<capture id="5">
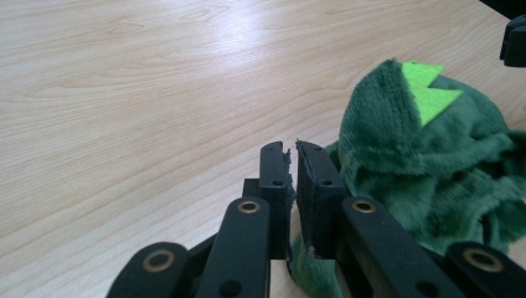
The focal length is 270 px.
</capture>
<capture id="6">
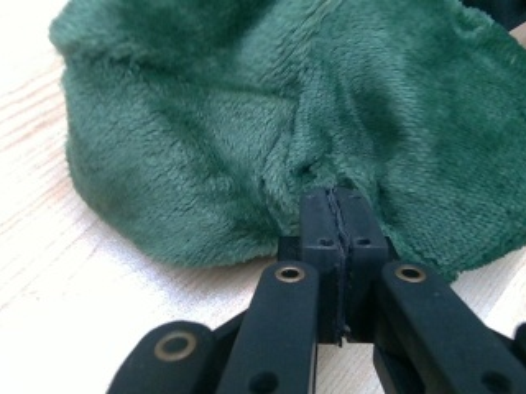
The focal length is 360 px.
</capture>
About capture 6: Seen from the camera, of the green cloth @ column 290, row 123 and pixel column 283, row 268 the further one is the green cloth @ column 290, row 123.
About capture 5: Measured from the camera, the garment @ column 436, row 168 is 132 mm away.
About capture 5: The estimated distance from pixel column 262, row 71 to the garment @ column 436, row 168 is 171 mm.
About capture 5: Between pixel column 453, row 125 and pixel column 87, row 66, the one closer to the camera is pixel column 453, row 125.
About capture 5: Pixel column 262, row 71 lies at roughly 255 mm from the camera.
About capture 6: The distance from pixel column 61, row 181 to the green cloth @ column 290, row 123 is 83 mm.
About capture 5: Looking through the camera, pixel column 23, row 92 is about 201 mm away.
